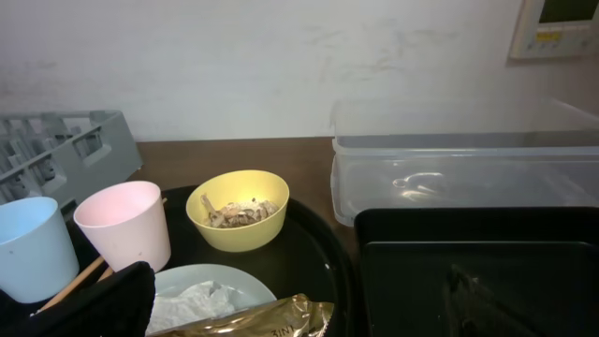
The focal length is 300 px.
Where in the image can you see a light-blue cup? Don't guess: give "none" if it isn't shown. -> (33, 247)
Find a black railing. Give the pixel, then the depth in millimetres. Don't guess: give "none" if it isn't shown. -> none
